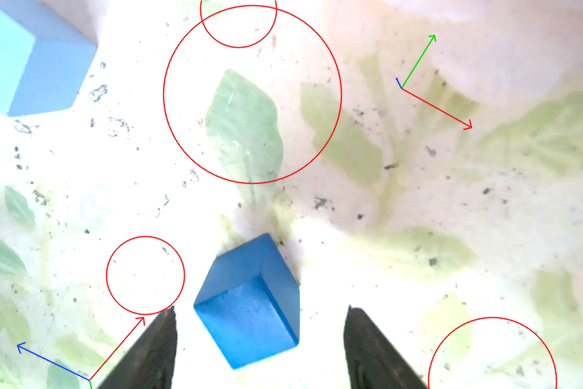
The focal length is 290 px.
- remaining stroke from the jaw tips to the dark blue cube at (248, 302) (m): 0.01
